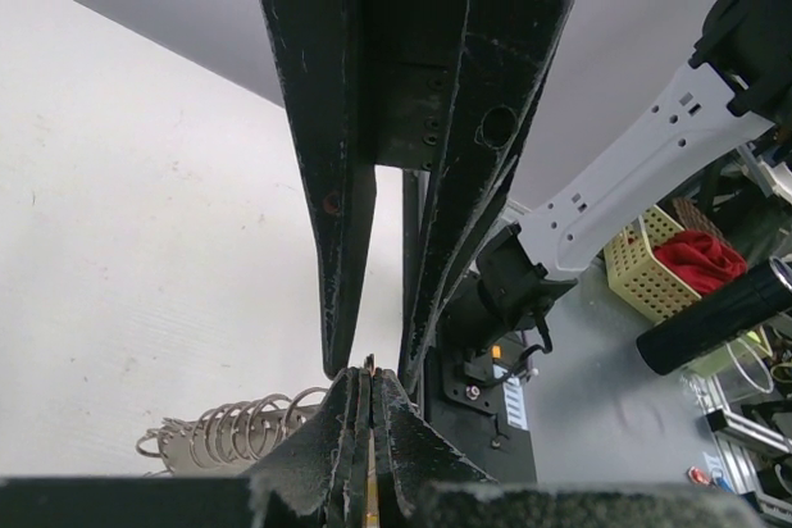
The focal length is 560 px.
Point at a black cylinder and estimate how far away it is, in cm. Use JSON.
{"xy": [768, 288], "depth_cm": 70.3}
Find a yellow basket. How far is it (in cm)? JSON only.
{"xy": [643, 282], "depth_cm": 85.8}
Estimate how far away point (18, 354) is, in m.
0.37
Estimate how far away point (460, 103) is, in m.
0.13
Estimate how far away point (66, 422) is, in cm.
35.9
